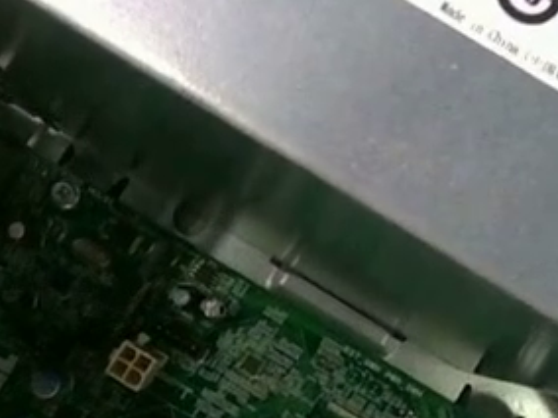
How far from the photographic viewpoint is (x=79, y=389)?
212mm

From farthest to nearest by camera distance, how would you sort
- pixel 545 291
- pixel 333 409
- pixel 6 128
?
pixel 6 128, pixel 333 409, pixel 545 291

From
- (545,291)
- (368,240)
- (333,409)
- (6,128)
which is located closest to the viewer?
(545,291)

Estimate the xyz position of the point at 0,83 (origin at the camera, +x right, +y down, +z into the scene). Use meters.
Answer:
(-0.064, -0.028, 0.191)

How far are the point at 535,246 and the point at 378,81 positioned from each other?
2.2 centimetres

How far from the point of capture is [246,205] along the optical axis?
13.9 centimetres

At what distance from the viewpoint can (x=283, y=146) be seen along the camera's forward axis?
2.94 inches

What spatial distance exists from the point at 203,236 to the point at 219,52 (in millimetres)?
150

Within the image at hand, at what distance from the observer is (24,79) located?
0.491 feet

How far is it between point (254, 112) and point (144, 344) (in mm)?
146

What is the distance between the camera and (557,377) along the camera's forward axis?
0.358 ft

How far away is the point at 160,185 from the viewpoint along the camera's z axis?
218 mm

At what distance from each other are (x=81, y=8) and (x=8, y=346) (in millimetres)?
157

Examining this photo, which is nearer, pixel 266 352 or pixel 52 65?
pixel 52 65

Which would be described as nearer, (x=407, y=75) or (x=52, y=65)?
(x=407, y=75)

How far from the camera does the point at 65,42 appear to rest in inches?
3.42

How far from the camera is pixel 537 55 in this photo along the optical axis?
0.245 feet

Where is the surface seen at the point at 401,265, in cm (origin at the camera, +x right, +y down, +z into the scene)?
(1.5, 0.7, 9.6)

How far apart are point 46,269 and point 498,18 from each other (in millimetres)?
169

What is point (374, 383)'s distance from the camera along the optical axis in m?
0.21

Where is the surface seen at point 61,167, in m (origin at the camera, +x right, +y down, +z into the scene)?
(-0.060, -0.011, 0.225)
